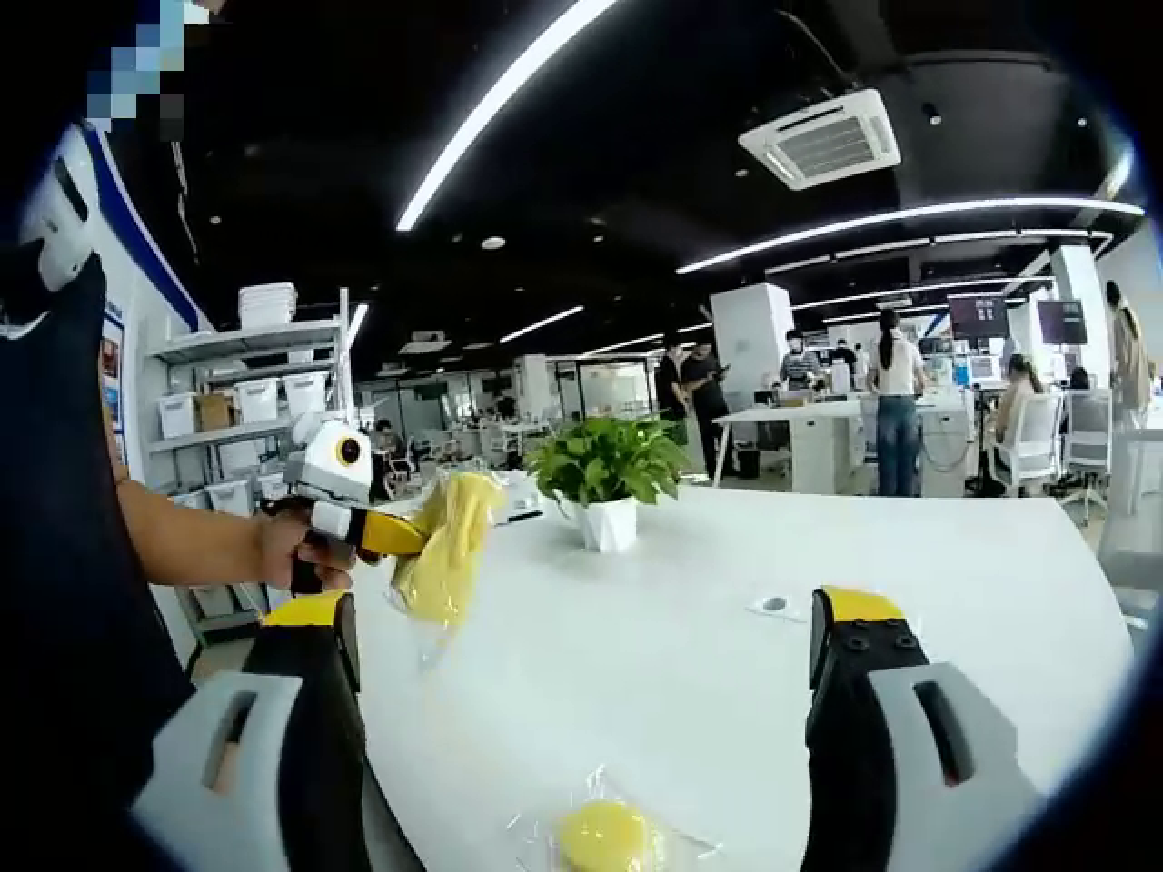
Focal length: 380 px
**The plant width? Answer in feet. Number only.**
0.6

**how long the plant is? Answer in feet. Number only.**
1.2

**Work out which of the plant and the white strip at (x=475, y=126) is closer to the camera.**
plant

